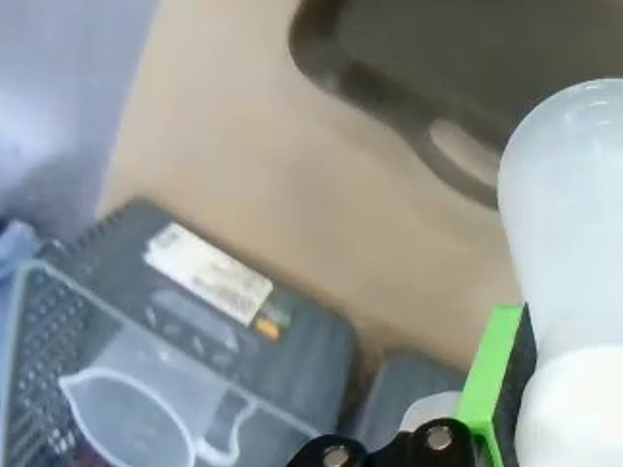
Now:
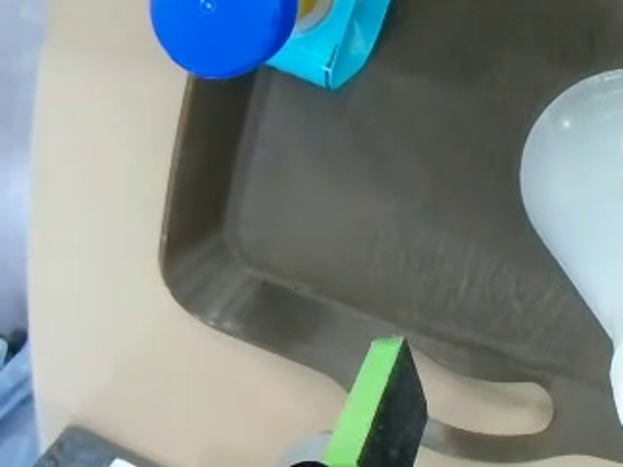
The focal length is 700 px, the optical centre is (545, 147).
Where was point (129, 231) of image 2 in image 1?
[253, 15]
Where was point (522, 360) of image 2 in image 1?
hidden
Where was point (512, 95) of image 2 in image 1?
out of view
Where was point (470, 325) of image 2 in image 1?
[502, 110]
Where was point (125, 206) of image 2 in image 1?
out of view
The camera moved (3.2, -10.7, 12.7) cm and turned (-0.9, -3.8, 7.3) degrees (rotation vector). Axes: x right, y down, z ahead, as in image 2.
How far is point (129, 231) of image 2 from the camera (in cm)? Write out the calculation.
Same point in image 1: (253, 15)
Lens distortion: too large to triangulate
Estimated depth ≈ 28.9 cm
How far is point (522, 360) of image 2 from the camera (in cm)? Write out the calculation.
Same point in image 1: hidden, so can't triangulate
Estimated depth ≈ 30.9 cm
